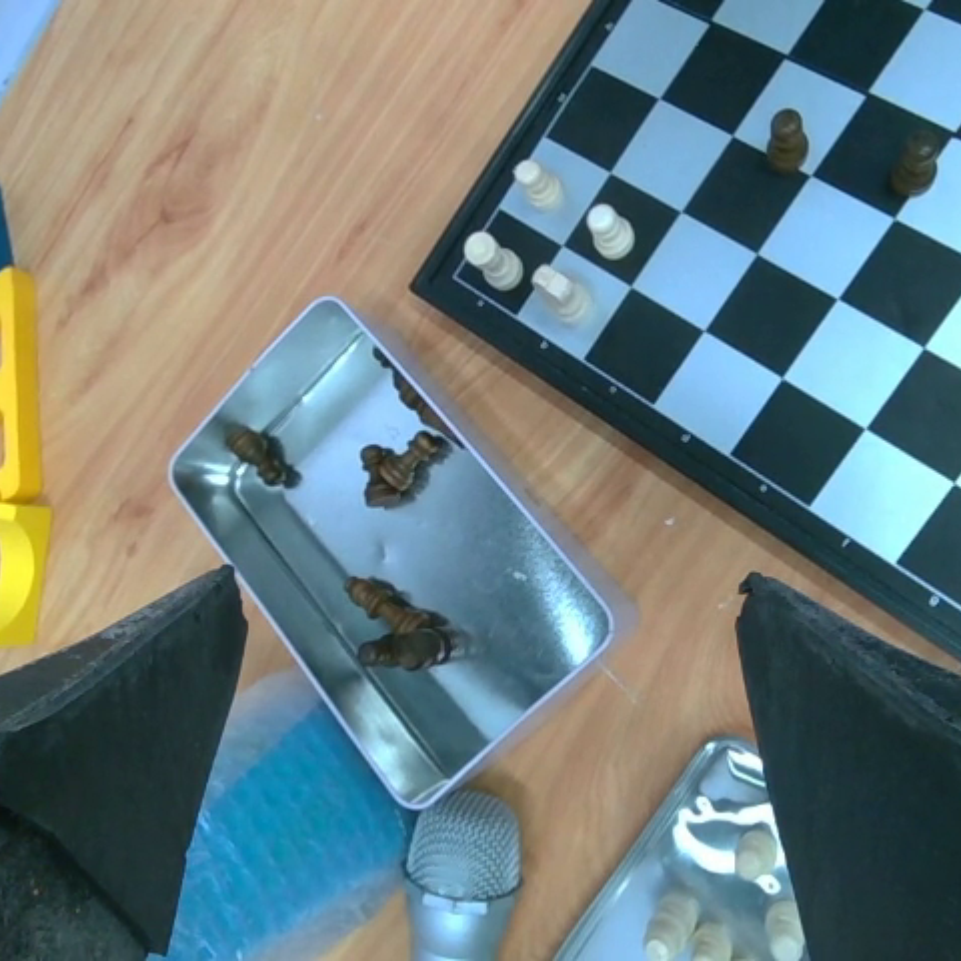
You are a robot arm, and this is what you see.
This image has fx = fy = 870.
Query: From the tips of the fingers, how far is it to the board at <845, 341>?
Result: 229 mm away.
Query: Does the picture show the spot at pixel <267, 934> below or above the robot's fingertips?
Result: The spot at pixel <267, 934> appears below the robot's fingertips in the picture.
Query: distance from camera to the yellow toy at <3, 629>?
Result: I'd estimate 453 mm.
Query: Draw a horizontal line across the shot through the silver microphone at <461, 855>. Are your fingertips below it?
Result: No.
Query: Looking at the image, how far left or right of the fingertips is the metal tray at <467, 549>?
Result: Estimate: 13 mm left.
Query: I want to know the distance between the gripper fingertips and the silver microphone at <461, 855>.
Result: That's about 225 mm.
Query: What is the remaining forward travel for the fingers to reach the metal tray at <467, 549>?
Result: 142 mm forward.
